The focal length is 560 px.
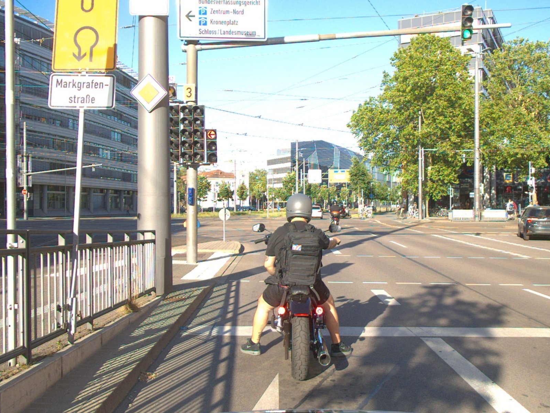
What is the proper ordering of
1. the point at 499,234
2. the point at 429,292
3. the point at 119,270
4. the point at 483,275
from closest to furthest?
the point at 119,270
the point at 429,292
the point at 483,275
the point at 499,234

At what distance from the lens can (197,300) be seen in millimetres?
8319

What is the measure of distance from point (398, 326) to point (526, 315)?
2.16 m

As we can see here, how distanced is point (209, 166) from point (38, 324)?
1003 centimetres

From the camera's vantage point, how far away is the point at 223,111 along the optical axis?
3044 cm

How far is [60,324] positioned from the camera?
16.0 ft

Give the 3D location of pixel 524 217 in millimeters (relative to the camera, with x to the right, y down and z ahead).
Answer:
(11590, 489, 25387)

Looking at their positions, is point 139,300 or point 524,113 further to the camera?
point 524,113

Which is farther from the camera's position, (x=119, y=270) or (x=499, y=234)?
(x=499, y=234)

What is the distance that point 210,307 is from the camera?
8.28m

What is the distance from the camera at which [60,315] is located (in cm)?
485

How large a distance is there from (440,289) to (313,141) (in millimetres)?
26827

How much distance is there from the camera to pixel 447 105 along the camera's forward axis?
60.4 meters

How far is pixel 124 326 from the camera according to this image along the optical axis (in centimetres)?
609

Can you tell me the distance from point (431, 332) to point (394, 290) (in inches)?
120

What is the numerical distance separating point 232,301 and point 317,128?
23.0 metres

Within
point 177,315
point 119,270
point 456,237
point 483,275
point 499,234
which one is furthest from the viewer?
point 499,234

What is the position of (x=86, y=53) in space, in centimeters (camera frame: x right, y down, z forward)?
(-178, -138, 532)

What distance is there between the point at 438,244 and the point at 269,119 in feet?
35.2

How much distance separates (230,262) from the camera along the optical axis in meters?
14.4

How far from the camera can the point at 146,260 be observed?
7787 mm

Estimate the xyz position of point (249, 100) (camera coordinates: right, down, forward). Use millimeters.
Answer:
(-1153, -4622, 25369)
